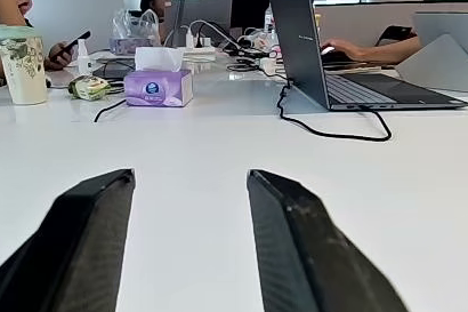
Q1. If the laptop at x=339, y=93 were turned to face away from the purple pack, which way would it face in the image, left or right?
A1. right

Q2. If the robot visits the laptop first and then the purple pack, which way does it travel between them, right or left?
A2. left

